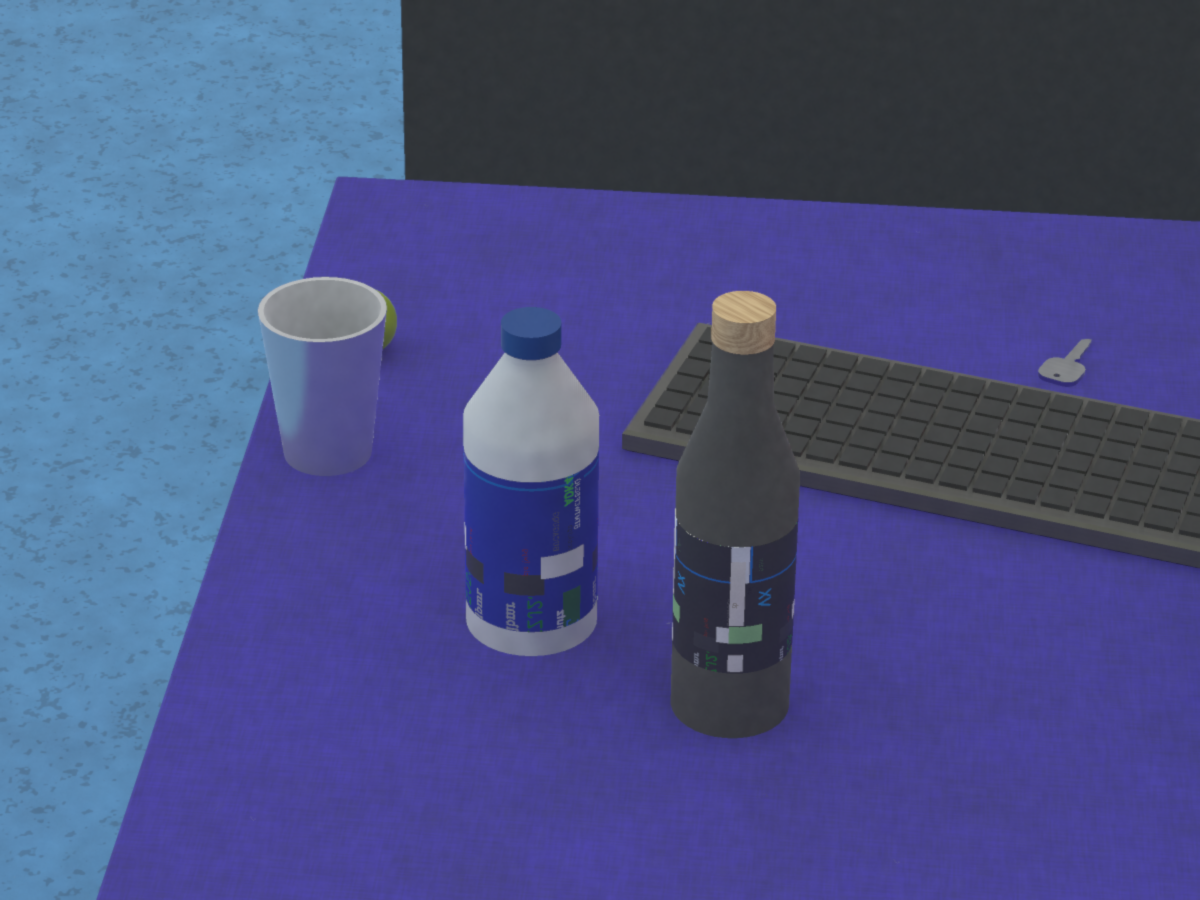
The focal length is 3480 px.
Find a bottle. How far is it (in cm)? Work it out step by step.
Position in the image: (735, 537)
Edges: (675, 512), (797, 516)
Span in the image = √((797 - 675)² + (516 - 512)²) = 122 px
Physical span ≈ 5.9 cm
Depth = focal length · physical span / span in the image = 3480 · 5.9 / 122 = 168.3 cm
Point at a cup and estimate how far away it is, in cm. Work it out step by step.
Position in the image: (324, 370)
Edges: (316, 278), (351, 471)
Span in the image = √((351 - 316)² + (471 - 278)²) = 196 px
Physical span ≈ 10.9 cm
Depth = focal length · physical span / span in the image = 3480 · 10.9 / 196 = 193.5 cm
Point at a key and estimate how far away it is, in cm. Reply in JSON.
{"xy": [1065, 367], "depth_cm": 202.7}
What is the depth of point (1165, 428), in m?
1.946
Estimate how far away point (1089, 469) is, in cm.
191.5
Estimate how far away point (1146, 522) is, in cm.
186.6
